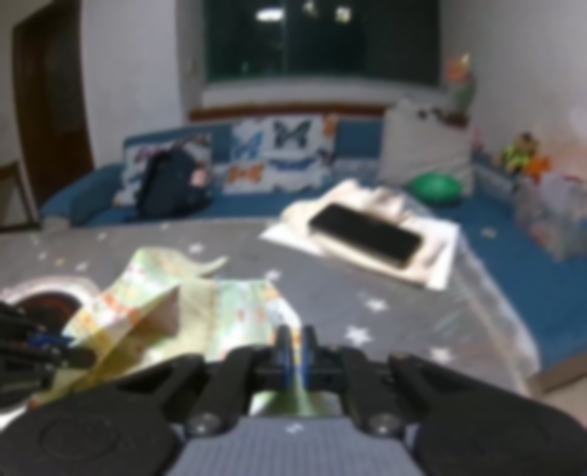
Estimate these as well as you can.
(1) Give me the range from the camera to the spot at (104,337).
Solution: Roughly 0.7 feet.
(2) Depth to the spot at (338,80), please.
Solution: It's roughly 7.3 feet from the lens.
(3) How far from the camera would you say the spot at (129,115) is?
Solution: About 6.0 feet.
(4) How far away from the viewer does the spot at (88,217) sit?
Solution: The camera is 4.6 feet from the spot at (88,217).
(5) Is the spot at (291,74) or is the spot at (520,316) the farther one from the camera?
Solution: The spot at (291,74) sits farther back.
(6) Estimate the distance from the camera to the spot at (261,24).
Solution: It's 7.0 feet away.
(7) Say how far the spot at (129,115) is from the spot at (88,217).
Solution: Around 2.8 feet.
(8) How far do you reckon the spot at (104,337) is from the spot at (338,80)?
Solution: 8.2 feet or so.
